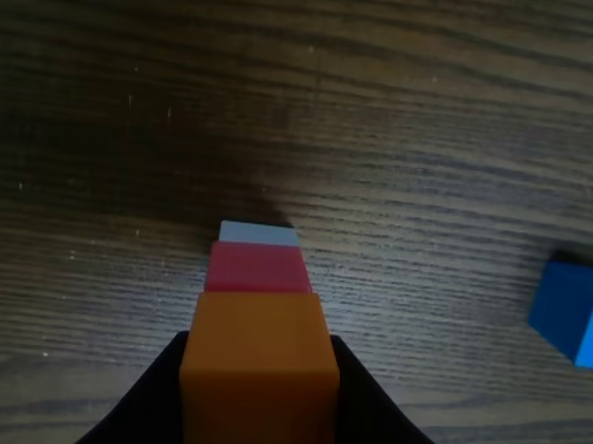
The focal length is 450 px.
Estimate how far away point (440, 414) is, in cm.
17.7
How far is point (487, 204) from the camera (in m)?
0.16
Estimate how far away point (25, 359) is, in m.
0.17
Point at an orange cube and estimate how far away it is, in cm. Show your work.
Position in the image: (257, 367)
Edges: (180, 368), (336, 368)
Apparent size = 336 - 180 = 156 px
True size ≈ 2.6 cm
Depth = focal length · true size / apparent size = 450 · 2.6 / 156 = 7.5 cm
